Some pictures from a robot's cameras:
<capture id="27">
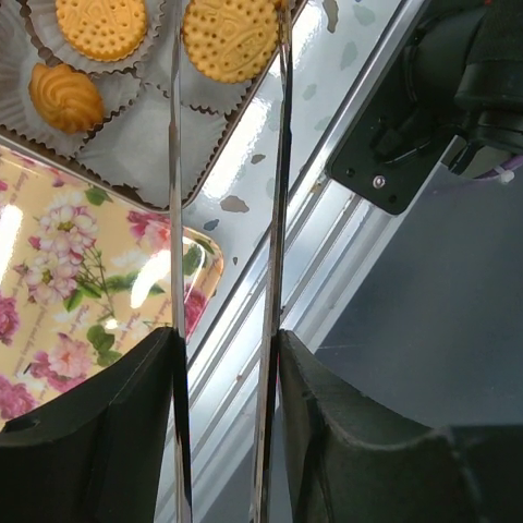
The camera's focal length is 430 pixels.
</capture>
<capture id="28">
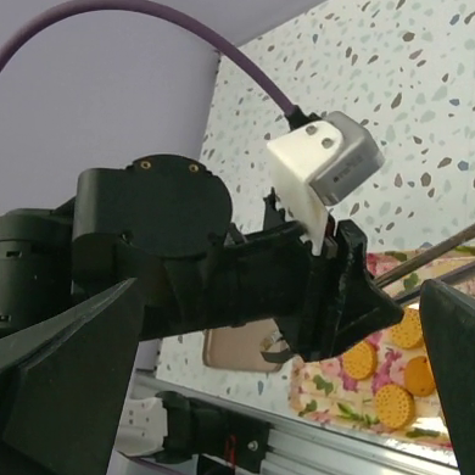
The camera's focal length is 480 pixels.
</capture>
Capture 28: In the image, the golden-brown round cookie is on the right.
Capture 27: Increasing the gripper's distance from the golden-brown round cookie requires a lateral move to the right.
